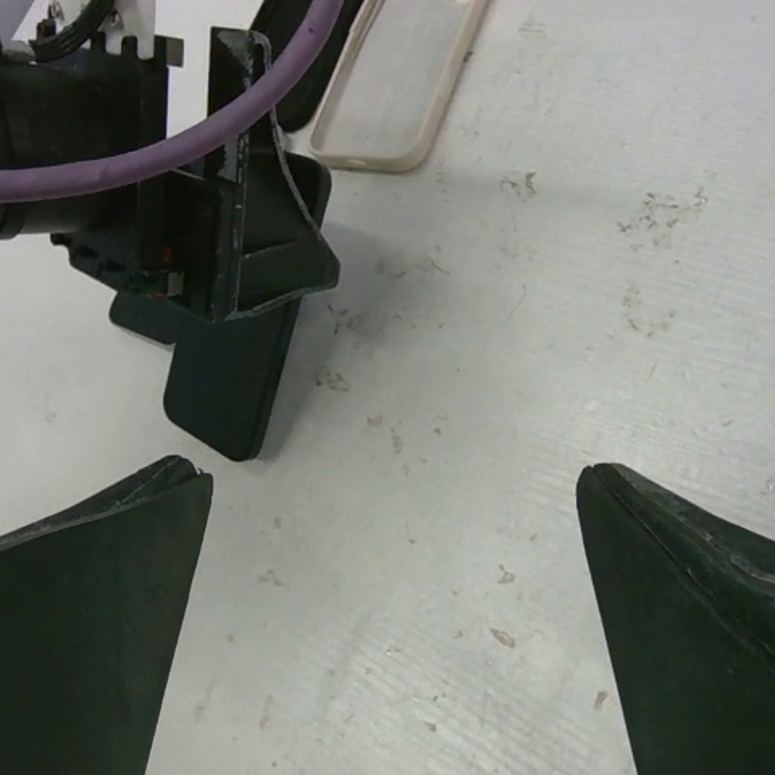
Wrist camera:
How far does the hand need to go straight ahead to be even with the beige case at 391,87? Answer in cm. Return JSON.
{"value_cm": 30.4}
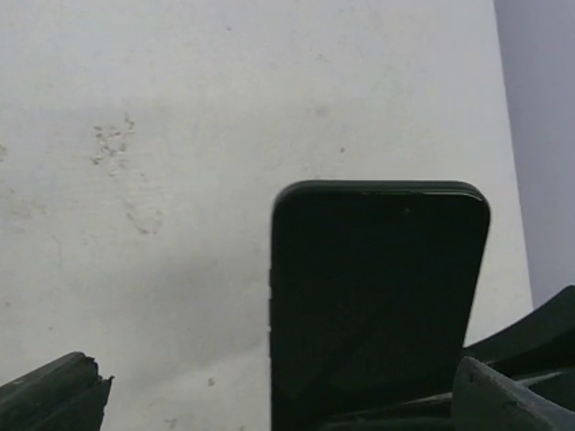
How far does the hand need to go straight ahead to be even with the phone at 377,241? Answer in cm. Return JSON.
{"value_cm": 5.4}
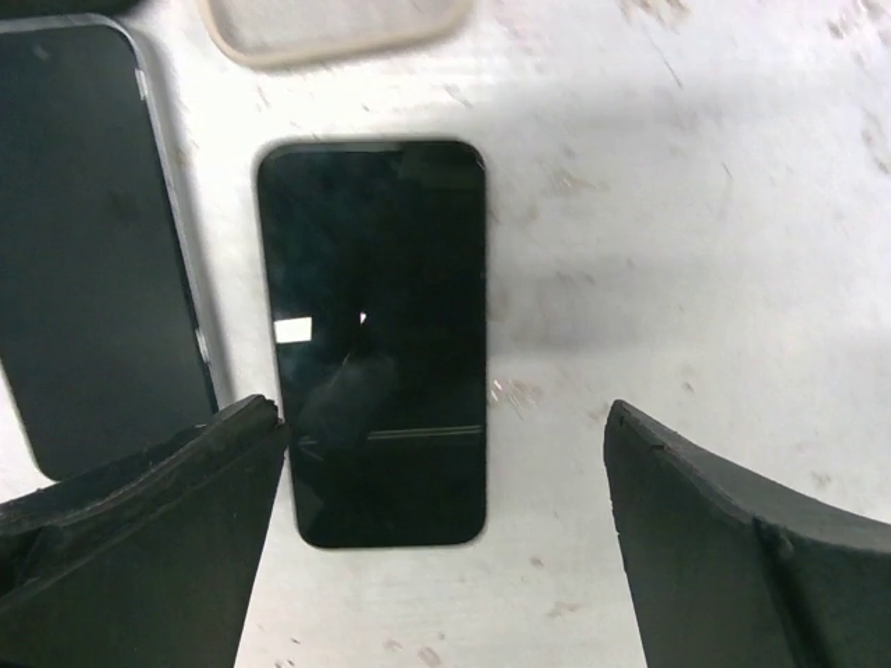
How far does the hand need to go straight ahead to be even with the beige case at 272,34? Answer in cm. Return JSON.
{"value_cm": 10.2}
